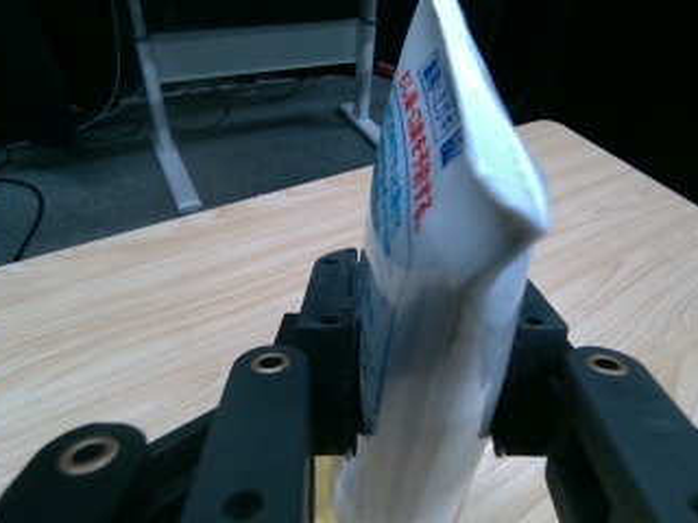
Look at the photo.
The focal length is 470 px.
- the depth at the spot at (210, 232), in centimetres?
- About 42 centimetres
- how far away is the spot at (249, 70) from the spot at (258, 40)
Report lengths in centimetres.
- About 11 centimetres
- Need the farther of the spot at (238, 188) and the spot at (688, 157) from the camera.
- The spot at (238, 188)
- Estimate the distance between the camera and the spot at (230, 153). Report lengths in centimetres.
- About 166 centimetres
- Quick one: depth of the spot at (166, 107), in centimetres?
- About 185 centimetres
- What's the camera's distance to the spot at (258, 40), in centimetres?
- About 155 centimetres
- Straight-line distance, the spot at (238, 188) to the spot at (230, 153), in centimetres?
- About 21 centimetres
